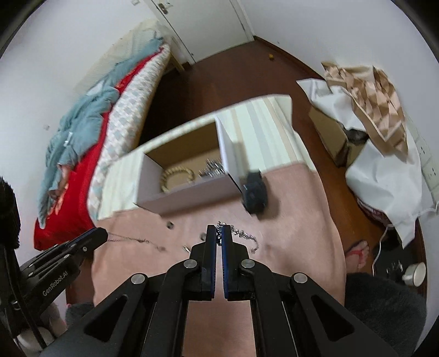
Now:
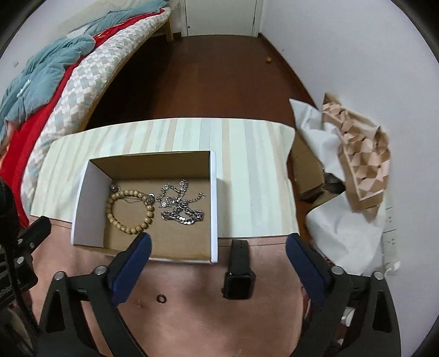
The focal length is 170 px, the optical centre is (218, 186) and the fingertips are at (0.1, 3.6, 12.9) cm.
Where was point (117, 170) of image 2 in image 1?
[164, 156]
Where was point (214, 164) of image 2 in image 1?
[221, 128]
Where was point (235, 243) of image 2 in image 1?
[250, 174]
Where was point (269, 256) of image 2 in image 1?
[283, 180]
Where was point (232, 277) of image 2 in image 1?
[247, 190]
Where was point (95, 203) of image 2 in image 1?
[152, 179]
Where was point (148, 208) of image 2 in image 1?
[189, 173]
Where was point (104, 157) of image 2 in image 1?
[153, 147]
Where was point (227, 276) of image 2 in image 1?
[244, 190]
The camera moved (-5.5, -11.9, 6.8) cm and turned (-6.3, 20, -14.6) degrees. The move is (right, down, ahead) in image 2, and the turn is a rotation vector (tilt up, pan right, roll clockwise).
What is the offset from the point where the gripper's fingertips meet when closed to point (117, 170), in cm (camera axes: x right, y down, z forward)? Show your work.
Match in image 1: (164, 156)
Lens distortion: noticeable, but triangulation still works here
Corrected for the turn = (164, 156) rotated by (6.3, -20, 14.6) degrees = (100, 104)
Parallax in y = 104 - 170 = -66 px
Pixels from centre = 104 - 186 = -82 px
Depth = (focal length × move down - pixels from centre × move ahead) / parallax = (170 × (-11.9) - (-82) × 6.8) / (-66) = (-2023 - (-557.6)) / (-66) = -1465.4 / (-66) = 22.2 cm
Right of the camera ≈ -15.2 cm
Down from the camera ≈ -2.5 cm
From the fingertips = (right, down, depth) - fingertips = (-15.2, -2.5, 22.2) - (0.1, 3.6, 12.9) = (-15.3, -6.1, 9.3) cm
Between the fingers? no
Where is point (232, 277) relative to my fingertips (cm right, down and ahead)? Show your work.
Match in image 1: (247, 190)
Lens distortion: too large to triangulate
Estimated depth ≈ 15.8 cm
Right of the camera ≈ 1.5 cm
Down from the camera ≈ 9.4 cm
From the fingertips = (right, down, depth) - fingertips = (1.5, 9.4, 15.8) - (0.1, 3.6, 12.9) = (1.4, 5.8, 2.9) cm
Between the fingers? no
